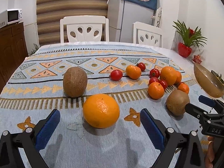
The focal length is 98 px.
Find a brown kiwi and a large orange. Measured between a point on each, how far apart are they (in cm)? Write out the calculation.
Brown kiwi: pixel (75, 82), depth: about 17.0 cm
Large orange: pixel (101, 111), depth: about 12.5 cm
Gap in the image plane: about 5.9 cm
Depth gap = 17.0 - 12.5 = 4.5 cm
Total distance = sqrt(gap in the image plane^2 + depth gap^2) = sqrt(5.9^2 + 4.5^2) = 7.4 cm
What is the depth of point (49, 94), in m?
0.193
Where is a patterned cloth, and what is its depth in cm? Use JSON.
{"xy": [93, 147], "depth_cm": 11.9}
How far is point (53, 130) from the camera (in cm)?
8.9
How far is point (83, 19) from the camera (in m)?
0.599
